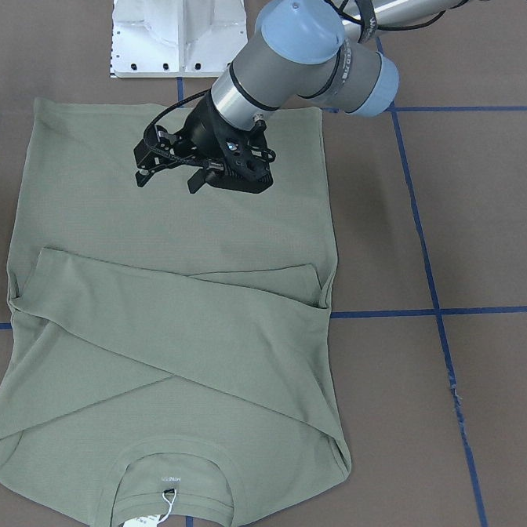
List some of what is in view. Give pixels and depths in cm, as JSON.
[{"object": "white shirt price tag", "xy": [146, 520], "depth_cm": 71.4}]
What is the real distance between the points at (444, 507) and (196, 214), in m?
0.56
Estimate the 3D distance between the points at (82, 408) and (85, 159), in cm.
42.2
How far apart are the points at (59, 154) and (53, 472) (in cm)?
51.6
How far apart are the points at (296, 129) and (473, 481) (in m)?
0.63
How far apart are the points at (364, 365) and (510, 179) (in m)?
0.45
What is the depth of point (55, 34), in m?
1.06
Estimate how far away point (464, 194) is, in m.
0.96
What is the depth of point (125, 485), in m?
0.73
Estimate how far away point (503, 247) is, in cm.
91.5
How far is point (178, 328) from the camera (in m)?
0.82
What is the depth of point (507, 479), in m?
0.76
